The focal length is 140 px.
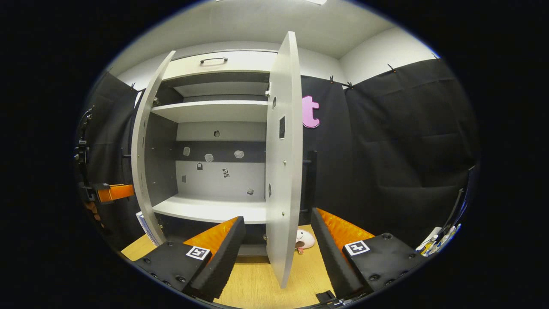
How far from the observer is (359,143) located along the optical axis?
902 millimetres

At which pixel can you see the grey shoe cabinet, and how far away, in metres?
[223, 110], 0.481 metres

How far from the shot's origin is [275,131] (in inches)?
11.36

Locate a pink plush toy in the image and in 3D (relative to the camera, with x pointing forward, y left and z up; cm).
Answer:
(305, 238), at (57.4, -15.4, -46.3)

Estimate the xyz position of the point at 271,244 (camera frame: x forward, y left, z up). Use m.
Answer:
(0.329, 0.010, -0.290)

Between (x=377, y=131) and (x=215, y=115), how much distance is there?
3.315ft

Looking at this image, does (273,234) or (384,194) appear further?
(384,194)

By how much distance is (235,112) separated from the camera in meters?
0.505

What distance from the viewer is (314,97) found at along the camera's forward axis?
0.896 metres

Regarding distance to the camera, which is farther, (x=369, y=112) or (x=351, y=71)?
(x=351, y=71)

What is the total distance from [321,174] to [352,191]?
0.344 metres

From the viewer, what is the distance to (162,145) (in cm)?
46.9

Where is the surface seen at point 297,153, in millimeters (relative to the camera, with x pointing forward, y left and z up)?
(175, -29, 6)

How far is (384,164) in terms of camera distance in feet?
2.334

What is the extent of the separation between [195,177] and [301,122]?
67.2cm

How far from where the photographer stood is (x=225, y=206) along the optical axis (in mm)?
543

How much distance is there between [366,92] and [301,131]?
42.70 inches

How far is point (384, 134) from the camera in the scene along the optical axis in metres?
0.706

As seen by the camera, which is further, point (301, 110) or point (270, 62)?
point (270, 62)
